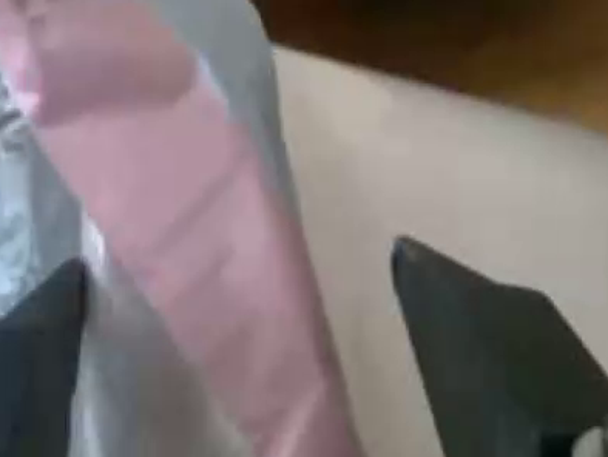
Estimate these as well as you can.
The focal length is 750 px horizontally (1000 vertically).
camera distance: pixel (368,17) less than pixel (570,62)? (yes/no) No.
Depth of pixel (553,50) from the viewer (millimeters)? 594 millimeters.
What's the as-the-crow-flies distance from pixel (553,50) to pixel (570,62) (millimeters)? 17 millimeters.
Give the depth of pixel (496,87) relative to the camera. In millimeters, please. 614 millimeters.
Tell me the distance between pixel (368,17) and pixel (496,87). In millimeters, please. 175 millimeters.
